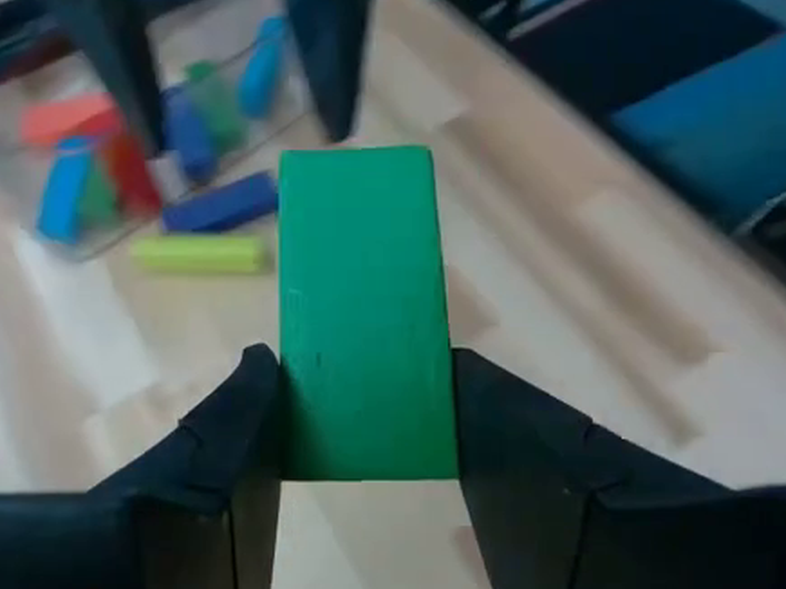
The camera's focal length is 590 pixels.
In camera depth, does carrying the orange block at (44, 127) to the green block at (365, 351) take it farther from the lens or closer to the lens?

closer

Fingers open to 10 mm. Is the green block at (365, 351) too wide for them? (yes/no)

Yes

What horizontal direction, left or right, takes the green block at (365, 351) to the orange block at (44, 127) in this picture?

left

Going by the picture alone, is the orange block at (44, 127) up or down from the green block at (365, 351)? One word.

up

